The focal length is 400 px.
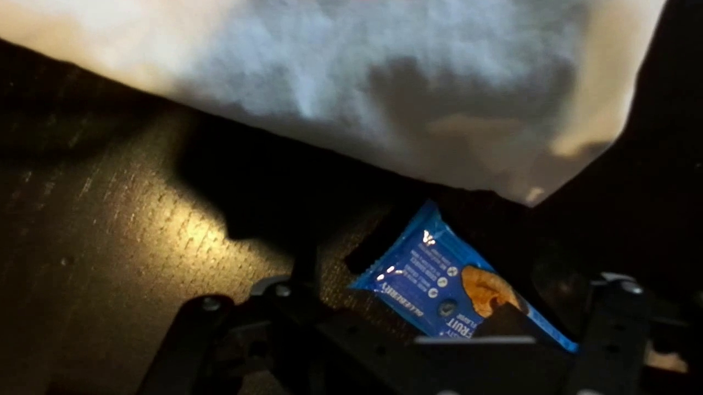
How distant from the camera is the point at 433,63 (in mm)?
128

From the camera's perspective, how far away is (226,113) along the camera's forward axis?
13.2 centimetres

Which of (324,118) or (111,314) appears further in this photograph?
(111,314)

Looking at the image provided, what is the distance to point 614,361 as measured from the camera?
0.079 metres

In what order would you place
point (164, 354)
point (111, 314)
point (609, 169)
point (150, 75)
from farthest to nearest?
point (609, 169) > point (111, 314) > point (150, 75) > point (164, 354)

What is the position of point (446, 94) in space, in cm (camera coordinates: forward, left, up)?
(13.2, -3.0, 3.5)

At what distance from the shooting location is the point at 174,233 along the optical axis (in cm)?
15.2

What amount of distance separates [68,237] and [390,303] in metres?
0.127

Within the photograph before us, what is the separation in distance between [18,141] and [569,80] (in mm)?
177

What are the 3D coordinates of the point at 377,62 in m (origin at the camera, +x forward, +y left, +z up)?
(0.128, -0.007, 0.044)

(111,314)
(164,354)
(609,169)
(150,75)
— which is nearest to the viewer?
(164,354)

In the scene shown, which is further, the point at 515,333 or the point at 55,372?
the point at 515,333

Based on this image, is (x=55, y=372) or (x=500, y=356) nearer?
(x=500, y=356)

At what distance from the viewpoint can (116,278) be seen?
0.152 meters

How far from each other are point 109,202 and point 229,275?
0.167 feet

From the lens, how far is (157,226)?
149 mm

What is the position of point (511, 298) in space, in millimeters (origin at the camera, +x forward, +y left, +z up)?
(186, -72, -45)

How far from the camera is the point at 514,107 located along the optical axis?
13.3 centimetres

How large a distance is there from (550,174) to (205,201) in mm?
129

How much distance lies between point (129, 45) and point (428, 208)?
121 mm

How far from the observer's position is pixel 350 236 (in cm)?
16.9

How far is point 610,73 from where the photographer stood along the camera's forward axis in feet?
0.404

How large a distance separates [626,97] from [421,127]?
63mm
